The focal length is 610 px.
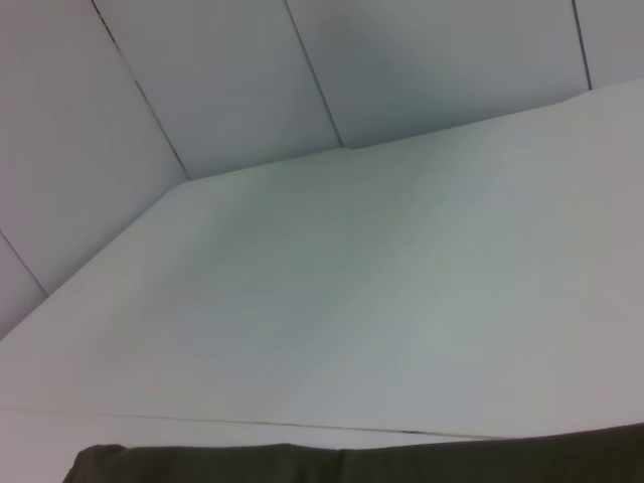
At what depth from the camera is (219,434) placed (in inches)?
20.69

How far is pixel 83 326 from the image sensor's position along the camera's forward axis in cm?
83.3

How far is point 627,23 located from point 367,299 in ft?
1.575

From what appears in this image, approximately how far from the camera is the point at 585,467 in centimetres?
36.5

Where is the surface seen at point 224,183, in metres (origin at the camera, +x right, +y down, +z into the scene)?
(-0.190, -0.111, 1.122)

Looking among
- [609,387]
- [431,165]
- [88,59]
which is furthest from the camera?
[88,59]

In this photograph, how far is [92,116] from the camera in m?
1.090

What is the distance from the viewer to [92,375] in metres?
0.705

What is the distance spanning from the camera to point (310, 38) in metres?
0.939

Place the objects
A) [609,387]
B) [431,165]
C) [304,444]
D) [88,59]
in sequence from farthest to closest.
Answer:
[88,59]
[431,165]
[304,444]
[609,387]

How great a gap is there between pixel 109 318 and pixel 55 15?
1.837 ft

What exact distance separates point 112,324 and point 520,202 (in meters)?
0.529

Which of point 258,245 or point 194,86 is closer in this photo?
point 258,245

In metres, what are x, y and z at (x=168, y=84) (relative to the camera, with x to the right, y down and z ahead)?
(-0.293, -0.293, 1.127)

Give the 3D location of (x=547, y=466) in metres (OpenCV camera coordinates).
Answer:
(0.134, 0.136, 0.375)

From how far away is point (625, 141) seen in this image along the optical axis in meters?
0.676

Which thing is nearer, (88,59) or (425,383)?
(425,383)

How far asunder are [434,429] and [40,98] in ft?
2.880

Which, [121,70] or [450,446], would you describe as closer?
[450,446]

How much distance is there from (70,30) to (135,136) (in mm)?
208

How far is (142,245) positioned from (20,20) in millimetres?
408

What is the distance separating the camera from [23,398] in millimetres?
723

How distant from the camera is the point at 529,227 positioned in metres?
0.606
